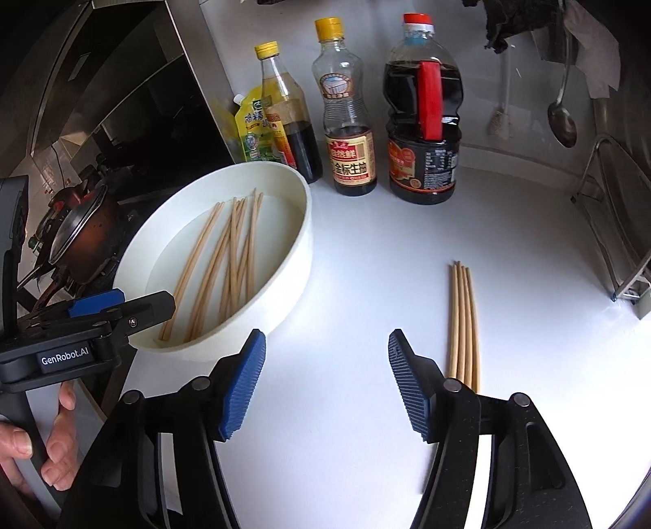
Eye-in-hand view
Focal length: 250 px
greater camera distance (the point at (x=359, y=440), the point at (x=337, y=289))	point at (x=337, y=289)
greater camera distance (the point at (x=265, y=303), the point at (x=466, y=220))	point at (x=466, y=220)
distance the point at (x=359, y=440) to the point at (x=231, y=234) (centimeters)	28.1
the point at (x=231, y=234) distance from viewpoint (centimeters)	31.1
distance from camera to the point at (x=395, y=148) (centimeters)	27.9
the point at (x=462, y=210) depth (from camera) (centimeters)	30.6
